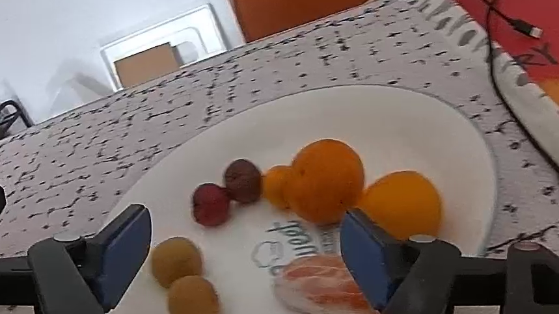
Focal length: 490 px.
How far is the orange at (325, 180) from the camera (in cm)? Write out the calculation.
Actual size ≈ 4.2 cm
Edge pixels: (315, 223), (336, 140)
Apparent size = √((336 − 315)² + (223 − 140)²) = 86 px
Distance from the camera = focal length × actual size / apparent size = 490 × 4.2 / 86 = 23.9 cm
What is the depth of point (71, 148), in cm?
47.5
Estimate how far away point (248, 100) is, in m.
0.411
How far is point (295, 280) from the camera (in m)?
0.189
